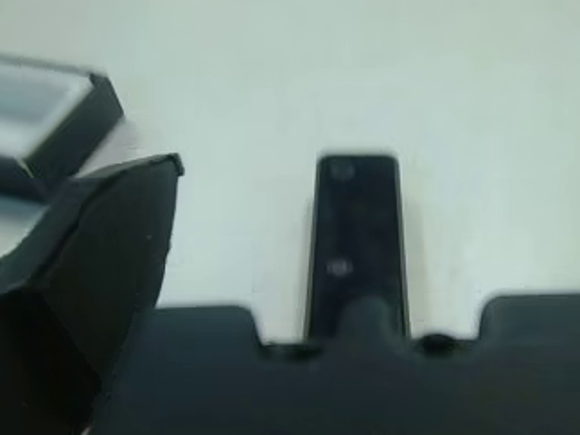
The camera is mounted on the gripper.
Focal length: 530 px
The range from the camera to point (0, 159) is 18.4 cm.
The picture puts point (456, 299) at a depth of 16.3 cm.
Point (325, 94) and point (395, 106) sit about 3.1 cm from each other.
The camera sees point (325, 94) at a depth of 22.6 cm.
Out of point (22, 160) and point (395, 106), the one further from the camera is point (395, 106).
